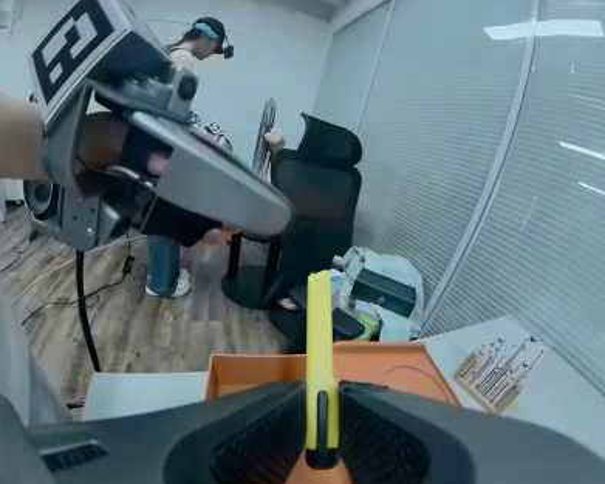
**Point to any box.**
(274,373)

